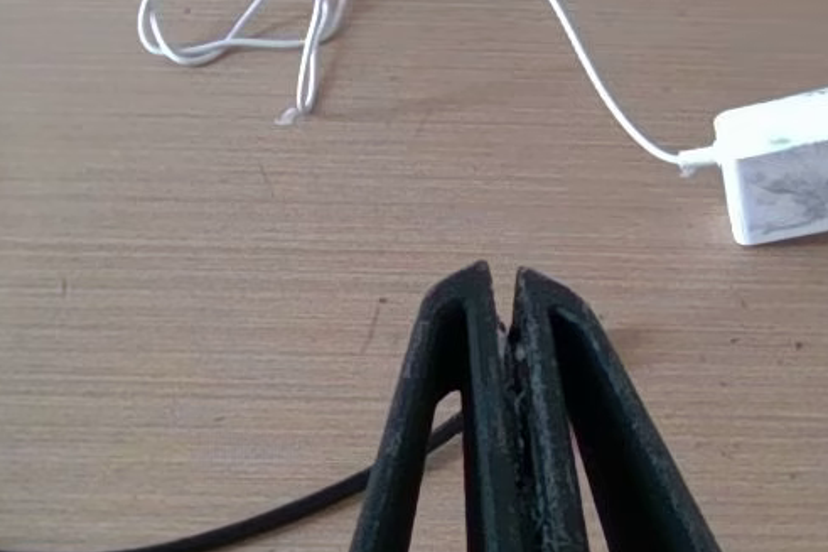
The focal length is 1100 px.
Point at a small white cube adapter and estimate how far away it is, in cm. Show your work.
Pixel: (800, 146)
Edges: (774, 99), (804, 235)
Size in the image = sqrt((804 - 774)^2 + (235 - 99)^2) = 139 px
Physical size ≈ 5.4 cm
Depth = focal length * physical size / size in the image = 1100 * 5.4 / 139 = 42.7 cm
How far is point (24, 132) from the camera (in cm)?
48.2
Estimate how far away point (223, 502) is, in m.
0.353
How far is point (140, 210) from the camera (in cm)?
44.9
